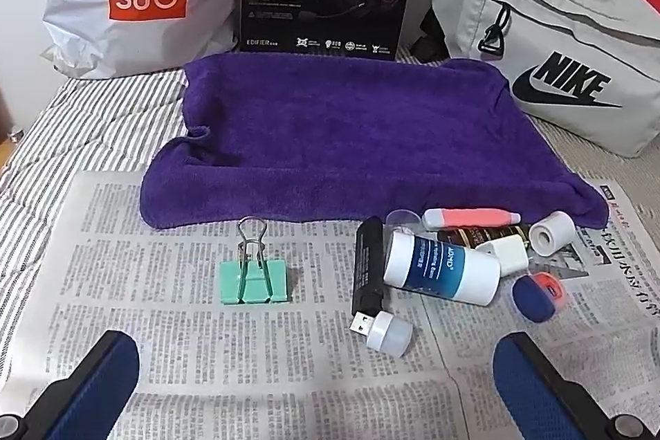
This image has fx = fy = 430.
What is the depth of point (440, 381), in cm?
22.9
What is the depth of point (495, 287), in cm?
25.5
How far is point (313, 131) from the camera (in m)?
0.396
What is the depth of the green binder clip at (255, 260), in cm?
26.9
